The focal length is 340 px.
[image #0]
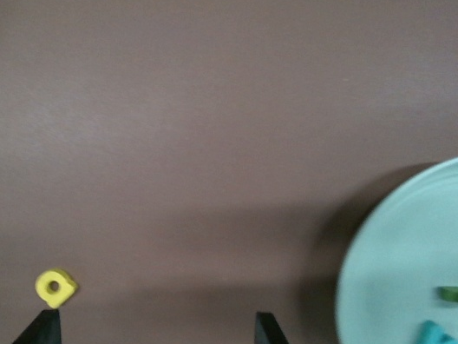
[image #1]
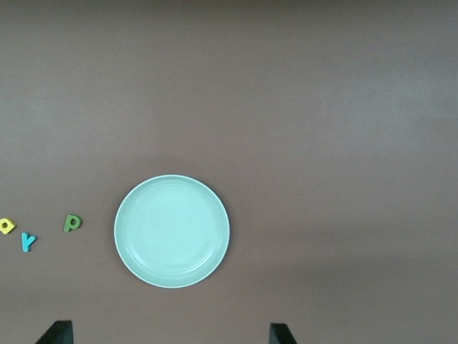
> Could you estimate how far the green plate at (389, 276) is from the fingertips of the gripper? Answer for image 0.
17.3 cm.
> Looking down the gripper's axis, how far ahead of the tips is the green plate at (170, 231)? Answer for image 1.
43.3 cm.
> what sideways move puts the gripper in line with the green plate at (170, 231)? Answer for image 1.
3.0 cm left.
